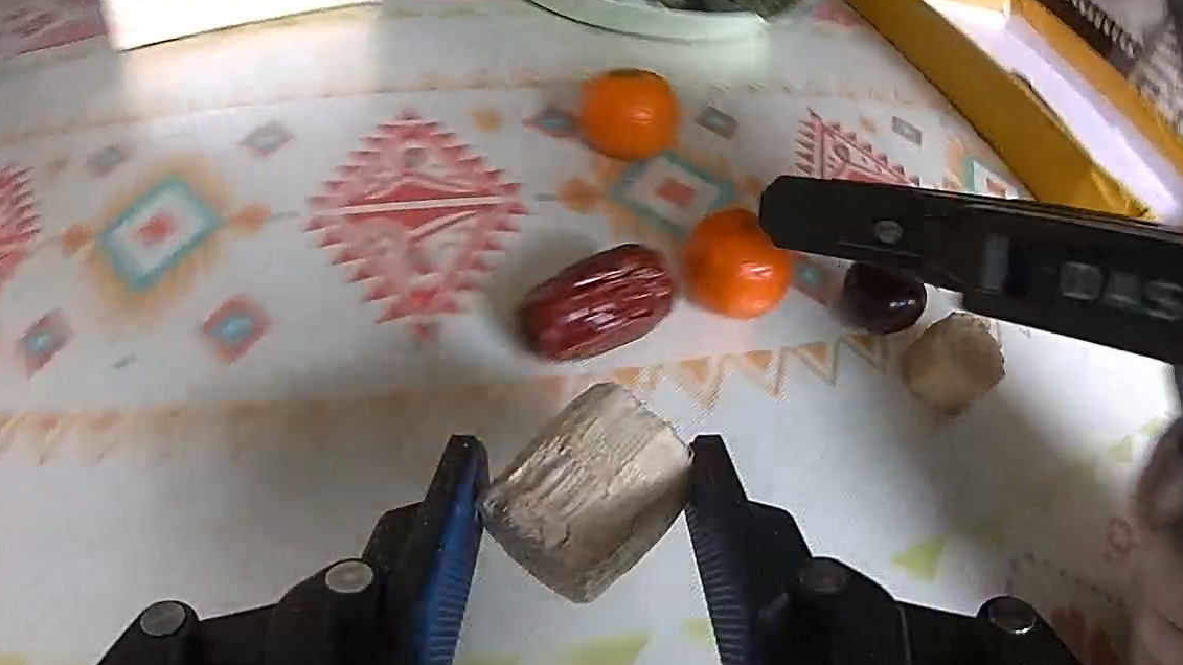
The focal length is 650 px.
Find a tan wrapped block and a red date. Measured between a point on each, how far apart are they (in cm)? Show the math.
Tan wrapped block: pixel (590, 512), depth ≈ 10.3 cm
Red date: pixel (597, 303), depth ≈ 16.5 cm
Offset across the image ≈ 3.3 cm
Depth offset = 16.5 - 10.3 = 6.2 cm
Total distance = sqrt(offset across the image^2 + depth offset^2) = sqrt(3.3^2 + 6.2^2) = 7.0 cm
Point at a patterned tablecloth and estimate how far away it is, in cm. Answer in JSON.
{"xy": [172, 314], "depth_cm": 16.4}
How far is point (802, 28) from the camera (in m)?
0.360
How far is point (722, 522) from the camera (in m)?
0.091
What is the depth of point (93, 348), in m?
0.150
